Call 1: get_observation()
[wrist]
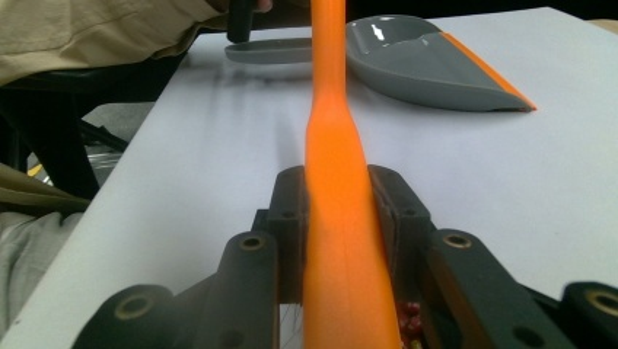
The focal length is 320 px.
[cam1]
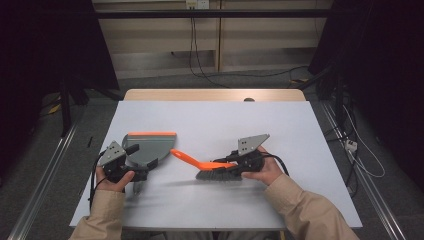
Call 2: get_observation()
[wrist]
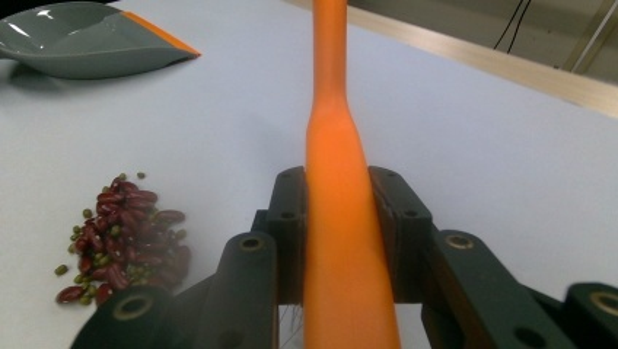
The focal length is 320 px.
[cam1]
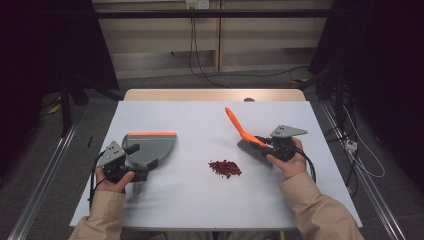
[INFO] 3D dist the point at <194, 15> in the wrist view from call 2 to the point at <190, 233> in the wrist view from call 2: 0.35 m
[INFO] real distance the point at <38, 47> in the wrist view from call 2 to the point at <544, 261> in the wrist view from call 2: 0.47 m
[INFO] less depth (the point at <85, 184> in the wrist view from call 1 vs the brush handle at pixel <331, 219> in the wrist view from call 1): the brush handle at pixel <331, 219> in the wrist view from call 1
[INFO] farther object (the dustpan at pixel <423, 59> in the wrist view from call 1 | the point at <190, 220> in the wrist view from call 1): the dustpan at pixel <423, 59> in the wrist view from call 1
